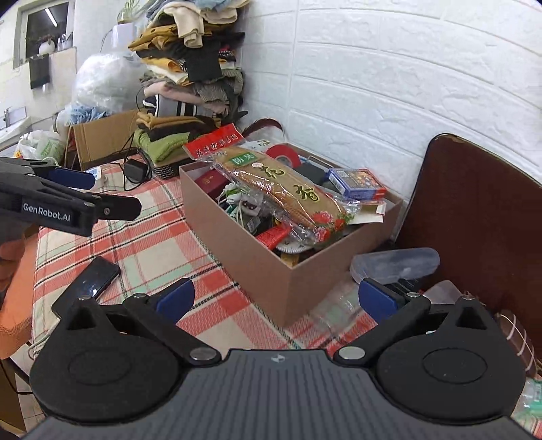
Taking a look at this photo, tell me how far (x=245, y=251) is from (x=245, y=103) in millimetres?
482

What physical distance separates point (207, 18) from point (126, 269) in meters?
0.571

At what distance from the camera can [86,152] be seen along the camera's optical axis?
2.343 ft

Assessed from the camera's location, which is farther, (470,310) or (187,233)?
(187,233)

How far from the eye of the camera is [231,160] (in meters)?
0.353

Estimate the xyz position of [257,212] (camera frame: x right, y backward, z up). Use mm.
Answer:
(-26, -342, 9)

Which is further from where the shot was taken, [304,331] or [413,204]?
[413,204]

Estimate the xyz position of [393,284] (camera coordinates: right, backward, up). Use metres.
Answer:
(0.161, -0.310, -0.089)

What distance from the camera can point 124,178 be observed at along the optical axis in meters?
0.631

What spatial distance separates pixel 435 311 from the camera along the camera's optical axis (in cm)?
7.4

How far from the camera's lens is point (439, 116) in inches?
11.29

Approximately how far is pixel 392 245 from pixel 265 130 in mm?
401

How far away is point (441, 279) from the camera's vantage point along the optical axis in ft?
1.114

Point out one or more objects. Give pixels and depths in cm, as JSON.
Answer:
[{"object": "black phone", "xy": [91, 282], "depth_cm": 32.2}]

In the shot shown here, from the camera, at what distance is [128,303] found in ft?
0.253

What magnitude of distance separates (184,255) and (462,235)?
450 millimetres

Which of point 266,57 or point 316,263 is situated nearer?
point 316,263

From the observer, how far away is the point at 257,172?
33.3 cm
